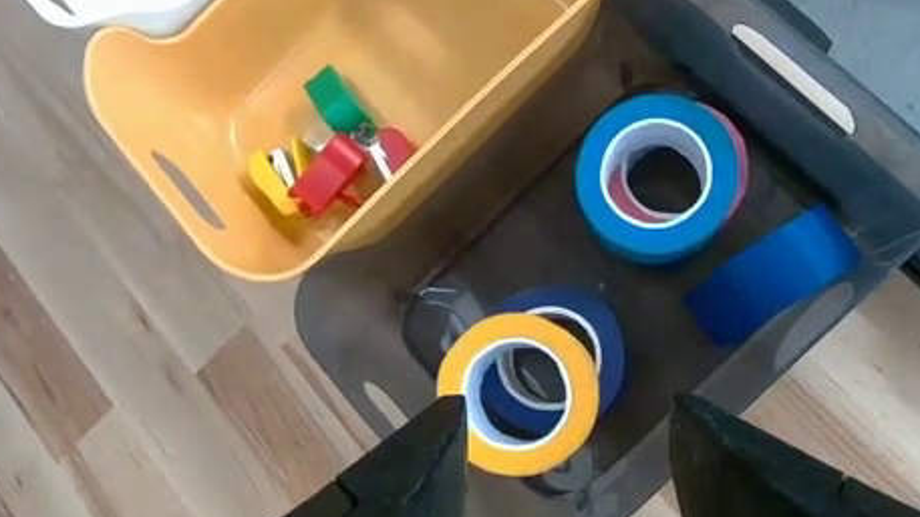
Operator: Which way does the yellow tape roll @ <500, 455> have to go in the picture to reach the yellow bin @ <443, 25>? Up or down?
Robot: up
Operator: Toward which side of the image, left or right, must the blue roll @ <649, 123> move to be horizontally centred?
Robot: left
Operator: Versus the blue roll @ <649, 123>, is the yellow bin @ <443, 25> further right or further left in the image?
Robot: left
